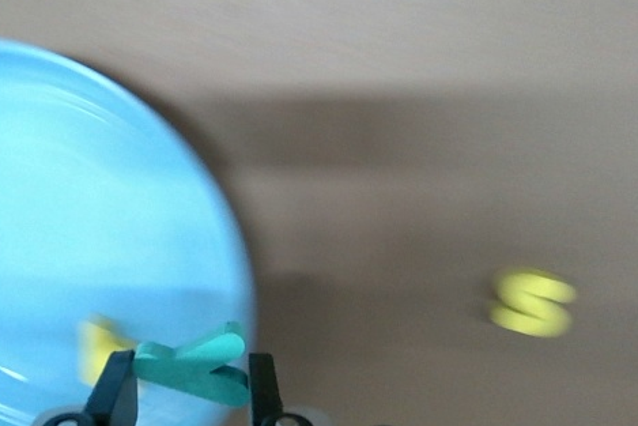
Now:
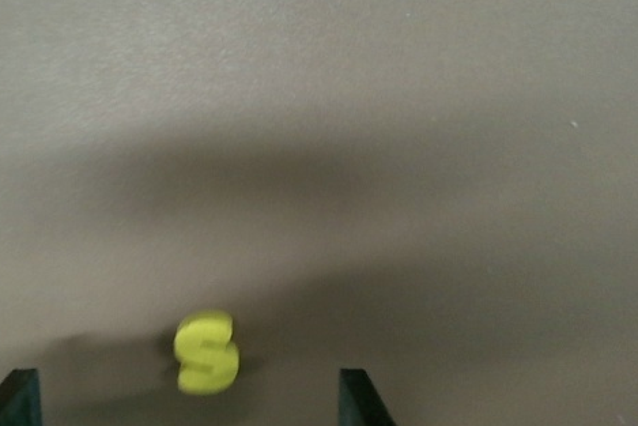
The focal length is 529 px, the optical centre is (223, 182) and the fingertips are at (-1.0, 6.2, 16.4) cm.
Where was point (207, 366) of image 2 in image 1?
[538, 315]
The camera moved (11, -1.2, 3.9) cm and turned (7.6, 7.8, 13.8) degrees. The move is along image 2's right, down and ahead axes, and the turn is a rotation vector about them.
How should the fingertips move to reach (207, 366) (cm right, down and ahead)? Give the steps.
Match in image 1: (538, 315)
Lens distortion: small
Corrected for the turn = (538, 315) rotated by (-7.6, -7.8, -13.8) degrees = (485, 310)
Shift in x = 485 − 207 = 278 px
Pixels from centre = 485 − 223 = 262 px
Depth = (focal length × move right − pixels from centre × move ahead) ÷ shift = (529 × 11 − 262 × 3.9) ÷ 278 = (5819 − 1021.8) ÷ 278 = 4797.2 ÷ 278 = 17.3 cm
Right of the camera = (x − centre x) × depth ÷ focal length = (207 − 223) × 17.3 ÷ 529 = -0.5 cm
Down from the camera = (y − centre y) × depth ÷ focal length = (366 − 182) × 17.3 ÷ 529 = 6.0 cm
From the fingertips = (right, down, depth) − fingertips = (-0.5, 6.0, 17.3) − (-1.0, 6.2, 16.4) = (0.5, -0.2, 0.9) cm
Between the fingers? maybe
